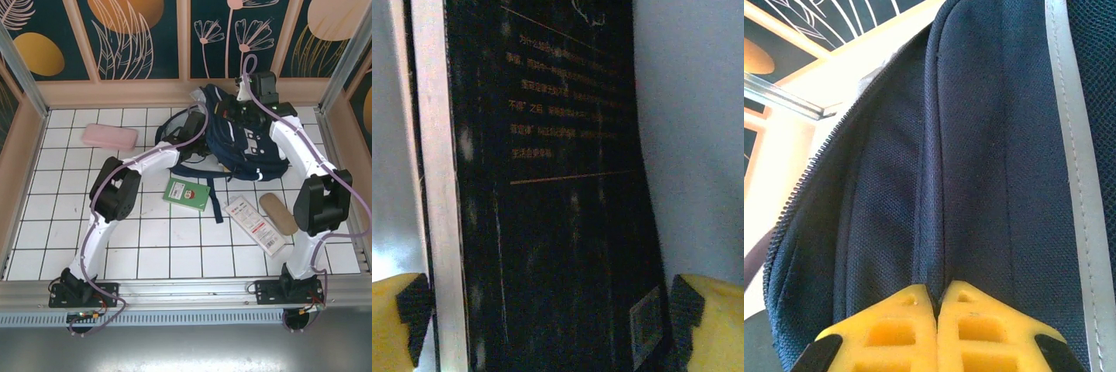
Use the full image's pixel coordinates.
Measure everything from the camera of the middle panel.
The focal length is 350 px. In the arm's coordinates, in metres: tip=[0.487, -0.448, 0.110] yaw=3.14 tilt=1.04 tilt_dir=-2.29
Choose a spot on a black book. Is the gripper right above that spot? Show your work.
Black book: pixel (556, 172)
Where the gripper would land: (539, 289)
Gap right in the image ≈ 0.006 m
Gap up in the image ≈ 0.034 m
Image right, in the arm's axes = (cos(yaw), sin(yaw)) = (cos(3.14), sin(3.14)) = (-1.000, 0.002)
Image up, in the arm's axes = (-sin(yaw), cos(yaw)) = (-0.002, -1.000)
Move = gap right · image right + gap up · image up = 0.006 · (-1.000, 0.002) + 0.034 · (-0.002, -1.000) = (-0.006, -0.034) m
New position = tip + move = (0.487, -0.448) + (-0.006, -0.034) = (0.481, -0.482) m
Length of the move = √((-0.006)² + (-0.034)²) = 0.035 m
Lined up (within 0.02 m)? 0.035 ≥ 0.02, so no
